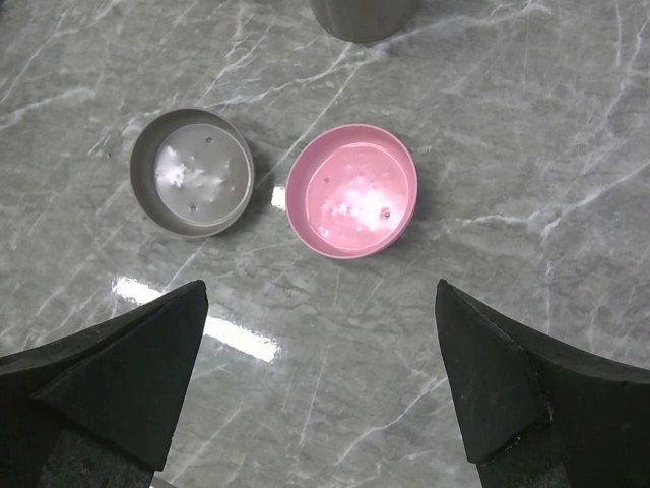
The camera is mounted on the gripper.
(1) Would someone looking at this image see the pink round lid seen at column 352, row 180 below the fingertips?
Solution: no
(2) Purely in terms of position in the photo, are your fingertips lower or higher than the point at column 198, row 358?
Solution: higher
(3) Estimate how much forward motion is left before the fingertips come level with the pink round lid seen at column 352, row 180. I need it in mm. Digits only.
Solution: 182
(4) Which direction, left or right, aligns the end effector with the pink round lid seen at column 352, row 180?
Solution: right
